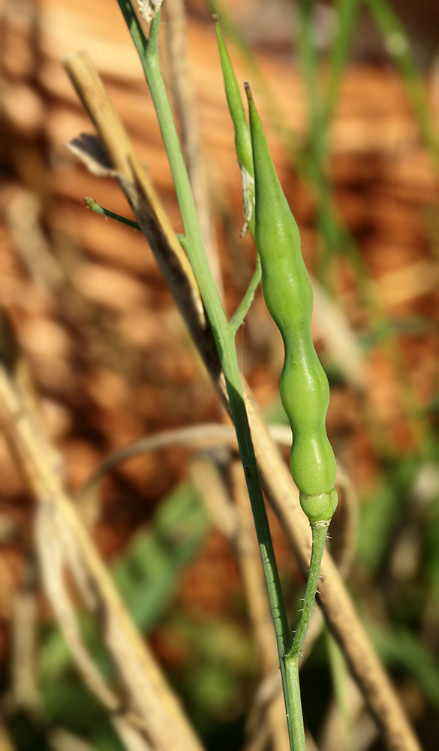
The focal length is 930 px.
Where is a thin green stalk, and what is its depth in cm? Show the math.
Pixel: (310, 589)
Edge pixels: (295, 659), (322, 523)
Size in pixels = sqrt((322 - 295)^2 + (659 - 523)^2) = 139 px
Real size ≈ 1.5 cm
Depth = focal length * real size / size in pixels = 930 * 1.5 / 139 = 10.0 cm
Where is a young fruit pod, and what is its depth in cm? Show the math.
Pixel: (293, 333)
Edge pixels: (245, 84), (323, 526)
Size in pixels = sqrt((323 - 245)^2 + (526 - 84)^2) = 449 px
Real size ≈ 4.9 cm
Depth = focal length * real size / size in pixels = 930 * 4.9 / 449 = 10.1 cm
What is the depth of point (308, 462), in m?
0.10
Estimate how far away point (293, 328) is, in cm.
10.1
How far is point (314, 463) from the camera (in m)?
0.10
